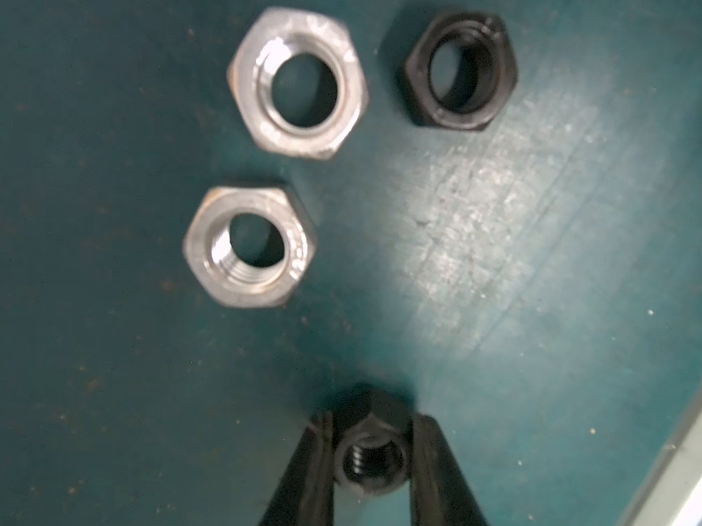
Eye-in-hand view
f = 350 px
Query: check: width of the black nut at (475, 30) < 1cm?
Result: no
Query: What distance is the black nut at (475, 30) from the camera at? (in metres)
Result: 0.067m
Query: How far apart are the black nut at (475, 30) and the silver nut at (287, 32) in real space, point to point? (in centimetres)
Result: 3.5cm
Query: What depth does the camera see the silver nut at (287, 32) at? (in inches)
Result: 2.5in
